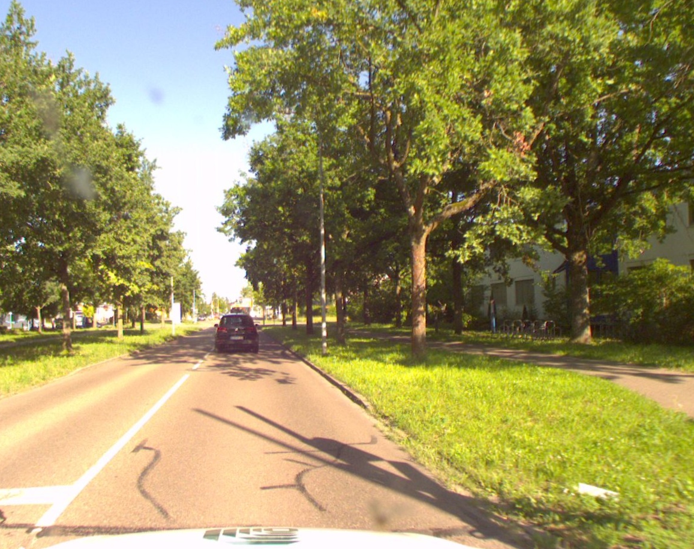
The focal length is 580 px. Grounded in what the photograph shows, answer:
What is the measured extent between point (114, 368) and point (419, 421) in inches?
533

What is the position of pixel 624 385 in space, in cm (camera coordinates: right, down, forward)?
(522, 217, 1246)

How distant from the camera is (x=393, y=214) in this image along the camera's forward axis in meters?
27.5

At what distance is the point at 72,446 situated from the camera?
6.41m

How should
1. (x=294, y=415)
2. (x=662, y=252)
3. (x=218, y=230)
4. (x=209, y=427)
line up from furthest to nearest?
(x=662, y=252), (x=218, y=230), (x=294, y=415), (x=209, y=427)

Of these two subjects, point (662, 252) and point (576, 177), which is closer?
point (576, 177)

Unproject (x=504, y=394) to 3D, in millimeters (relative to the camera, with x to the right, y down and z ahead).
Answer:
(2400, 1926, 9894)

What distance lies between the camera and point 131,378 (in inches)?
572

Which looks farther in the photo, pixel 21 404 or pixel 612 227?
pixel 612 227

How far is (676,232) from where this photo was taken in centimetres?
2794

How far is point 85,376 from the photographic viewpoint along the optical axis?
51.1ft

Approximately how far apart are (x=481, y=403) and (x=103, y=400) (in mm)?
6752

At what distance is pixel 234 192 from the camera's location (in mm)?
22418

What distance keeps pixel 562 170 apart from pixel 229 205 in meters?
13.4

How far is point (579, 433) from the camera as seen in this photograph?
6952mm

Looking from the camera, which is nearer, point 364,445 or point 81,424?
point 364,445

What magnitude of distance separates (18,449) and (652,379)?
39.9 ft

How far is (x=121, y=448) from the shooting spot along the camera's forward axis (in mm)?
6218

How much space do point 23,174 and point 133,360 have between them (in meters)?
11.8

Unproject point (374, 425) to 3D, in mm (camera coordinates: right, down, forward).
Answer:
(306, 2087, 8238)

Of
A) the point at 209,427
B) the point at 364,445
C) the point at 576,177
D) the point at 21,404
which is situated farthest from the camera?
the point at 576,177

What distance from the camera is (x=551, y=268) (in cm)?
4135

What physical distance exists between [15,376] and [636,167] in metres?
19.6
